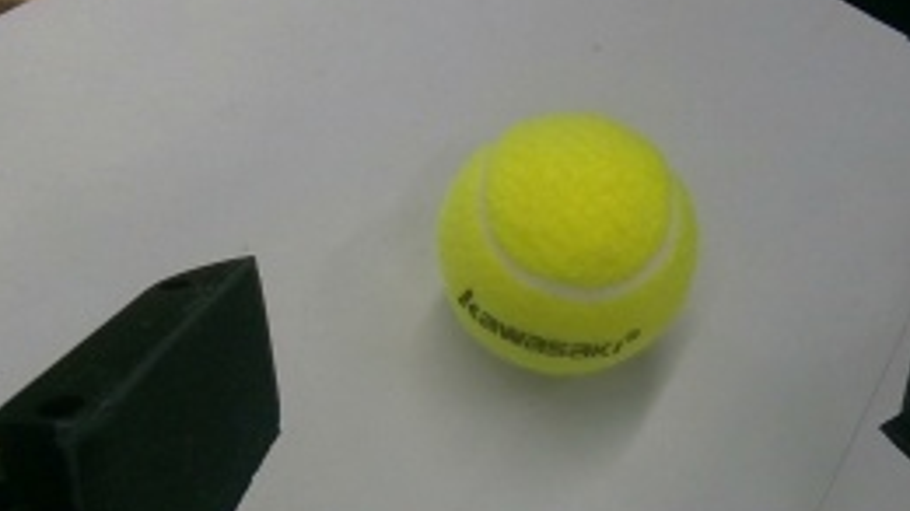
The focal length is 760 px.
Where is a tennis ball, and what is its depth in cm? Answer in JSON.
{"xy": [565, 215], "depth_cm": 17.0}
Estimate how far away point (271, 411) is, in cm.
9.8
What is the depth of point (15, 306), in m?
0.199
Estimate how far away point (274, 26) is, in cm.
26.8
